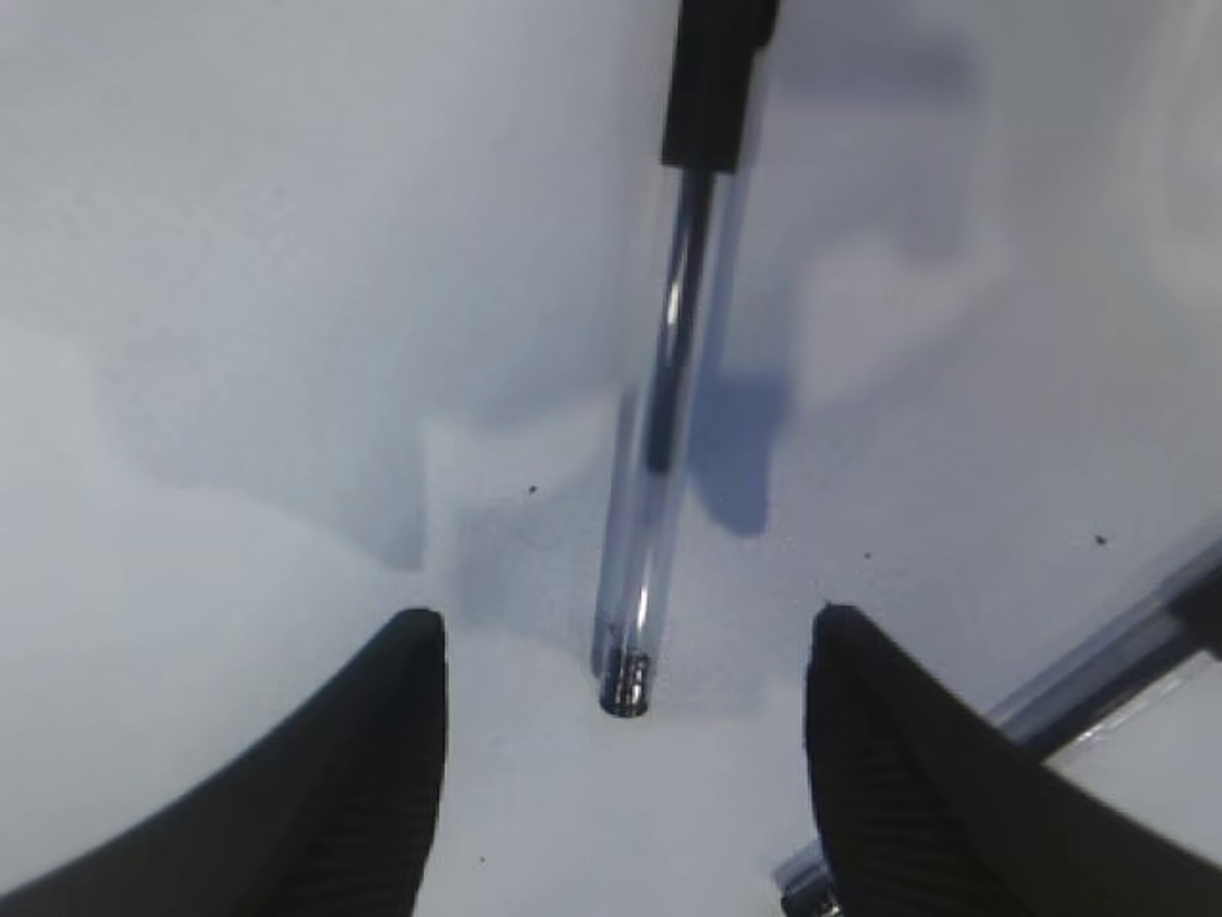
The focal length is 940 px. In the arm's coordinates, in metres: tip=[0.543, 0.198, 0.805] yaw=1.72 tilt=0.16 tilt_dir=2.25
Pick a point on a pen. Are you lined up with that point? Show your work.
Pen: pixel (722, 33)
Going straight down, the gripper lands at: (603, 579)
Error right in the image ≈ 0.015 m
Error up in the image ≈ 0.079 m
Image right, in the arm's axes = (cos(yaw), sin(yaw)) = (cos(1.72), sin(1.72)) = (-0.149, 0.989)
Image up, in the arm's axes = (-sin(yaw), cos(yaw)) = (-0.989, -0.149)
Move = error right · image right + error up · image up = 0.015 · (-0.149, 0.989) + 0.079 · (-0.989, -0.149) = (-0.080, 0.003) m
Target = tip + move = (0.543, 0.198) + (-0.080, 0.003) = (0.463, 0.201) m
Length of the move = √((-0.080)² + 0.003²) = 0.080 m
Lined up (within 0.02 m)? 0.080 ≥ 0.02, so no
